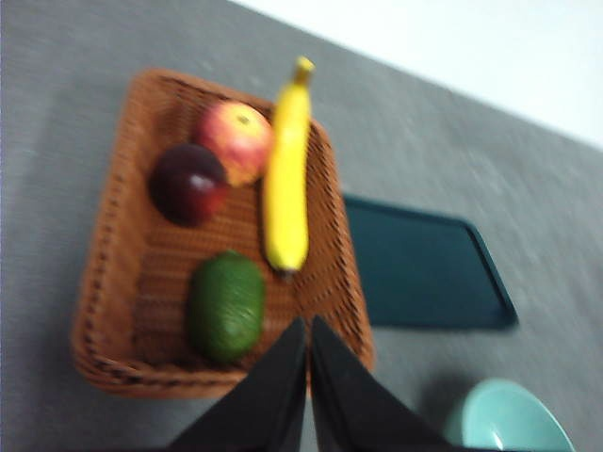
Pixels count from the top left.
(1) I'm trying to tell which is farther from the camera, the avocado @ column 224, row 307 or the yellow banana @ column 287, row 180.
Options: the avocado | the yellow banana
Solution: the yellow banana
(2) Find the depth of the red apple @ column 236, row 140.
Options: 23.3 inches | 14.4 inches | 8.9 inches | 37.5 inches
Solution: 14.4 inches
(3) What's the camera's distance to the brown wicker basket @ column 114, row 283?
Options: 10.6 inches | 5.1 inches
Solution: 10.6 inches
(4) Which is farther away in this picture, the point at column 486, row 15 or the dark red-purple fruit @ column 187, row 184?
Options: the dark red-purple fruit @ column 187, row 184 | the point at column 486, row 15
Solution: the point at column 486, row 15
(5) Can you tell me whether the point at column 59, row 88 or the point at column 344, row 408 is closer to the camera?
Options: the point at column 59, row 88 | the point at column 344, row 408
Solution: the point at column 344, row 408
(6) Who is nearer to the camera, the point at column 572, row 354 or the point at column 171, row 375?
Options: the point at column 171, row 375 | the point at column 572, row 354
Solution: the point at column 171, row 375
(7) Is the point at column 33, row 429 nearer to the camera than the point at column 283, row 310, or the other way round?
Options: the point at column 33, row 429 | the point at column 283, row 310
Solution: the point at column 33, row 429
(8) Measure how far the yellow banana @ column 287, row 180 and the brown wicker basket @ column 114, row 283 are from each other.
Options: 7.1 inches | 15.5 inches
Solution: 7.1 inches
